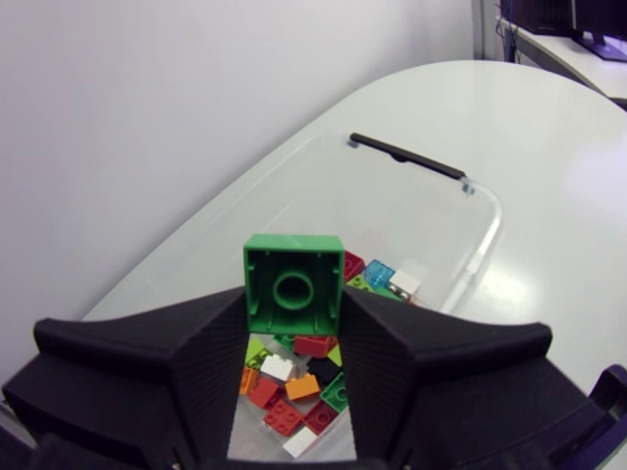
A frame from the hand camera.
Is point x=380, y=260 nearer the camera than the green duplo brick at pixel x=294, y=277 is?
No.

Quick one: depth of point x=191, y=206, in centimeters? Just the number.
53.0

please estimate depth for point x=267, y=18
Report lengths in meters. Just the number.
0.433

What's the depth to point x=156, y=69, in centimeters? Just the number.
35.6

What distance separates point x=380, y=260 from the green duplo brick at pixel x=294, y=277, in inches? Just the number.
9.6

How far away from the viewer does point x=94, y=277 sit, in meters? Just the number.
0.439

